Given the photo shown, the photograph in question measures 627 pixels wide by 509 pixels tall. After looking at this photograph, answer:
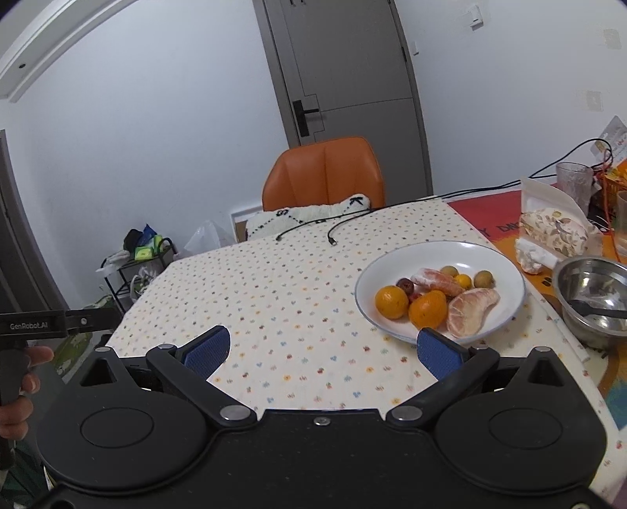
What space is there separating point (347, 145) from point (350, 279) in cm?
73.0

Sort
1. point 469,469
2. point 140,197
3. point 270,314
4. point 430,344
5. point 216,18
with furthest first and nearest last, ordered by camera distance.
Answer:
point 140,197, point 216,18, point 270,314, point 430,344, point 469,469

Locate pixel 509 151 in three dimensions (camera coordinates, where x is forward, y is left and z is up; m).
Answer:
(0.935, -0.744, 0.426)

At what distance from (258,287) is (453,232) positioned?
1.212ft

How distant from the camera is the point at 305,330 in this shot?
1.216 feet

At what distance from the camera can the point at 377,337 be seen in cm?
32.8

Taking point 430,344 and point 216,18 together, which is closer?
point 430,344

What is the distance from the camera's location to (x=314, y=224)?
71.4 centimetres

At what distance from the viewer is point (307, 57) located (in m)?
1.501

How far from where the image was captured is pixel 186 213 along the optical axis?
6.232 ft

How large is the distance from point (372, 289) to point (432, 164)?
1.716 m

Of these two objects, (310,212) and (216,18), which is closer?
(310,212)

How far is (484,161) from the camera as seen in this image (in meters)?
1.151

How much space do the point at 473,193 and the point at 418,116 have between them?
130.2cm

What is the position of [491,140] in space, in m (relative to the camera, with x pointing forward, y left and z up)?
(1.034, -0.728, 0.510)

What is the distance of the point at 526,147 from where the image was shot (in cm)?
81.6

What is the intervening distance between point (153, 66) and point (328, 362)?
2137mm

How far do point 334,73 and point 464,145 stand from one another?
91.0 cm

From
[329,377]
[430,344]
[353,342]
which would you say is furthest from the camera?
[353,342]

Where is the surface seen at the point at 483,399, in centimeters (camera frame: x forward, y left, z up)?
(5.6, -3.8, -3.3)

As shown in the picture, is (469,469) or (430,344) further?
(430,344)

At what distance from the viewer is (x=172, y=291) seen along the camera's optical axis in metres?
0.562

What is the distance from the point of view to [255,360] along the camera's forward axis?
1.108 ft
